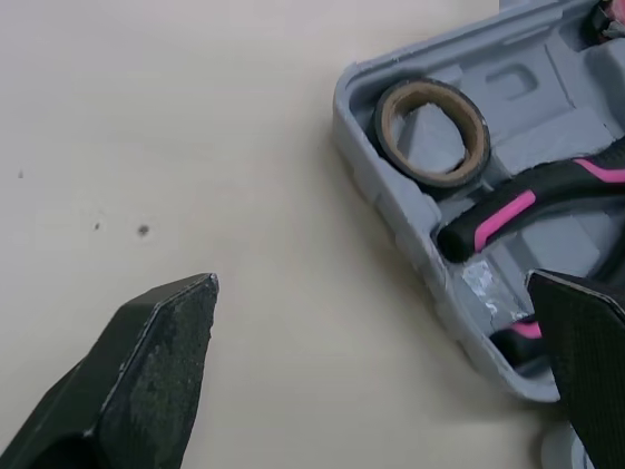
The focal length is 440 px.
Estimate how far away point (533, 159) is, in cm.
16.1
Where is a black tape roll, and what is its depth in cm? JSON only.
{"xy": [404, 97], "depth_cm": 15.3}
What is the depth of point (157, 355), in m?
0.067
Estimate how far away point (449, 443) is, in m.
0.133
